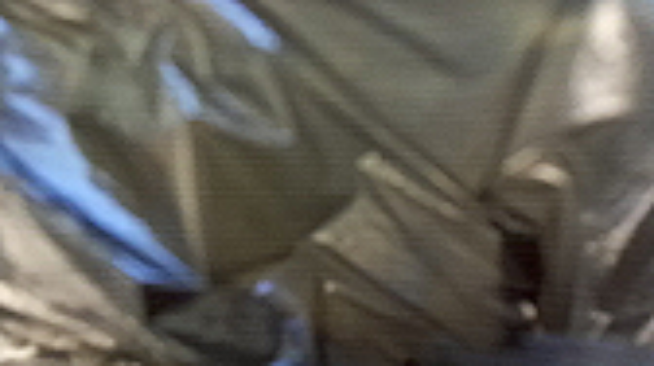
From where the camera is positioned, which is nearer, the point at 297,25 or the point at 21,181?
the point at 21,181

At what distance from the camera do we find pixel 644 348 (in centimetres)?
9.9

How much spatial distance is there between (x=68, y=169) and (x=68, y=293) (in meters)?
0.049

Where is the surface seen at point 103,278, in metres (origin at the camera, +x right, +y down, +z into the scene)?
(-0.088, 0.038, 0.139)

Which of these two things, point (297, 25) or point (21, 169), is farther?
point (297, 25)

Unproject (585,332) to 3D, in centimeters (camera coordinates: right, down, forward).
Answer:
(10.6, 6.1, 14.5)

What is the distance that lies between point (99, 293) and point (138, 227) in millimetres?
29

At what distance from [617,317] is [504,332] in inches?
2.50

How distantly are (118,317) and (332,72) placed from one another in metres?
0.143

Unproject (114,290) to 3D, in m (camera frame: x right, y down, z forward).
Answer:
(-0.084, 0.042, 0.139)

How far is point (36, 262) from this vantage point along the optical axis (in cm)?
12.7

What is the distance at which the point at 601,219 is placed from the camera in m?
0.159

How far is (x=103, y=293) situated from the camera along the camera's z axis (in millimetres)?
137

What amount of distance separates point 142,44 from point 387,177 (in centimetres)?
12.6

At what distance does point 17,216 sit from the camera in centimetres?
12.3

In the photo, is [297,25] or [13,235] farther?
[297,25]

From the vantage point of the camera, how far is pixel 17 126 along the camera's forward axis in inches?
5.16

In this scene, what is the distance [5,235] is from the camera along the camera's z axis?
122mm

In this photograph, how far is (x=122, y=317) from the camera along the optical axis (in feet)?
0.458

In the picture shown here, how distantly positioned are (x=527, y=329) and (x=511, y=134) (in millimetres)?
84

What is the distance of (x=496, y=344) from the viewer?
14.5 cm
